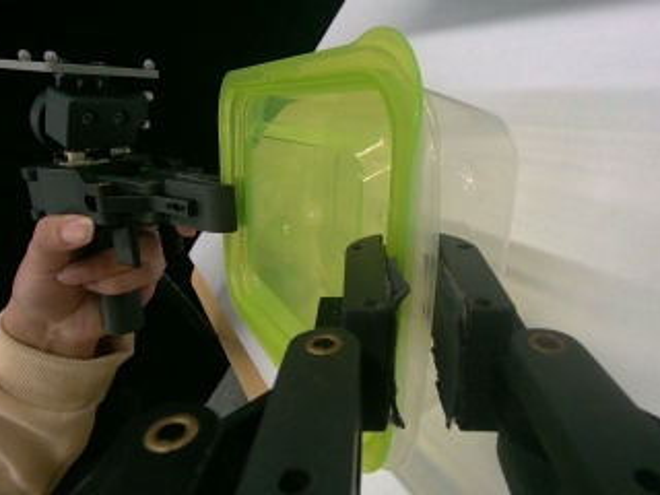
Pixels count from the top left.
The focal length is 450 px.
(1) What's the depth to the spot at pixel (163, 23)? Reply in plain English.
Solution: The depth at the spot at pixel (163, 23) is 100.8 centimetres.
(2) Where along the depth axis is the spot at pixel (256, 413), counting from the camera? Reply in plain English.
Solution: The range from the camera to the spot at pixel (256, 413) is 6.3 centimetres.
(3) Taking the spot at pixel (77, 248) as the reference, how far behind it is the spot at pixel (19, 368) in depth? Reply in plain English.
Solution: How much farther the spot at pixel (19, 368) is than the spot at pixel (77, 248) from the camera: 4.6 centimetres.
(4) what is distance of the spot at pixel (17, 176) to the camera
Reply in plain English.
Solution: From the look of it, the spot at pixel (17, 176) is 101.5 centimetres from the camera.
